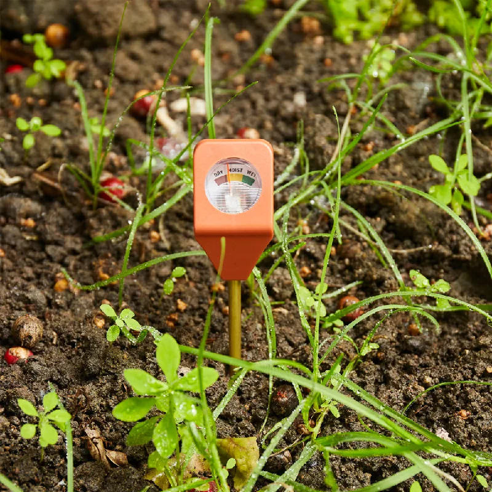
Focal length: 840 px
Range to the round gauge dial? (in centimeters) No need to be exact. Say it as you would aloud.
Thirty-six centimetres
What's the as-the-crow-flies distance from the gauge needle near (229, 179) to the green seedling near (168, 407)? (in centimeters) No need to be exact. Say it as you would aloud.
Ten centimetres
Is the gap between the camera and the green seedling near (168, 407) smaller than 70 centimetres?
Yes
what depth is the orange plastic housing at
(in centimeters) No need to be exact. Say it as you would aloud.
Thirty-five centimetres
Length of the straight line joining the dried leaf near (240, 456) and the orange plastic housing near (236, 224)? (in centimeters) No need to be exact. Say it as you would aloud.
Twelve centimetres
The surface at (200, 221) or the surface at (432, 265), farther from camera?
The surface at (432, 265)
